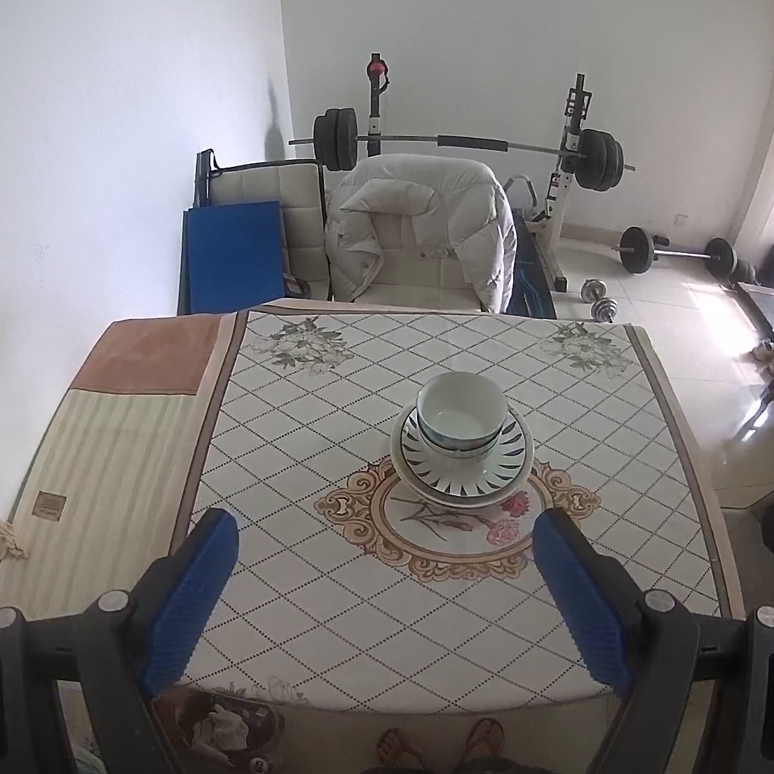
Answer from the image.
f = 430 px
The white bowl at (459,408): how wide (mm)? 111
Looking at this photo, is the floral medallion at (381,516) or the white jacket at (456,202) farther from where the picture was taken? white jacket
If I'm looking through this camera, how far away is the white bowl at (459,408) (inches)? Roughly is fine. 22
